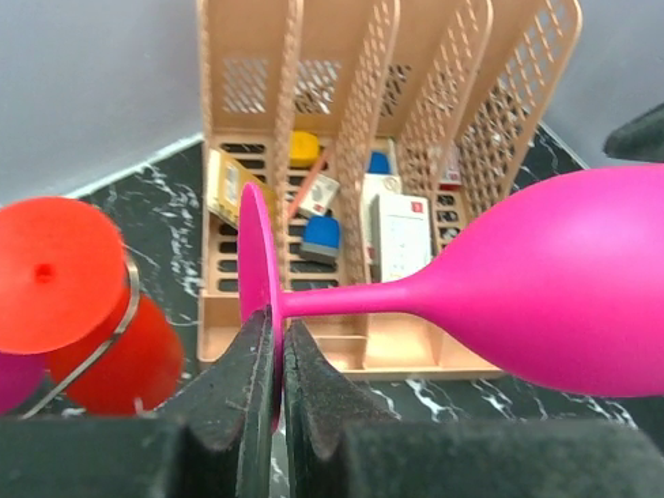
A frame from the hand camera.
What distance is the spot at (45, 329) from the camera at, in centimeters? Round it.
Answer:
Around 21 centimeters.
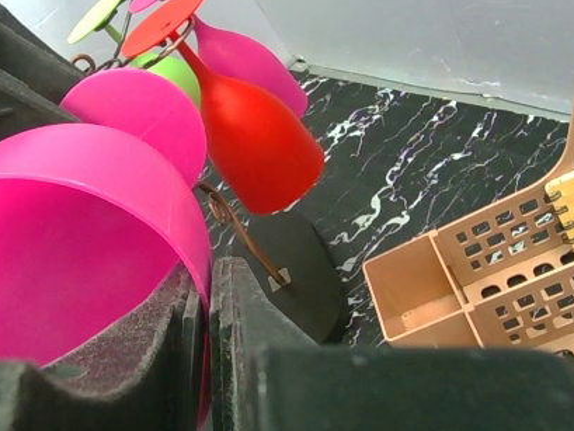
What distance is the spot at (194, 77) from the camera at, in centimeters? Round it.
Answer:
Around 41 centimeters.
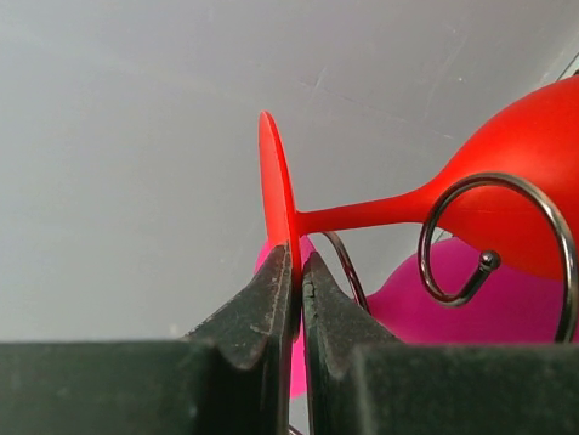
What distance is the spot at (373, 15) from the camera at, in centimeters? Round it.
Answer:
Around 42 centimeters.
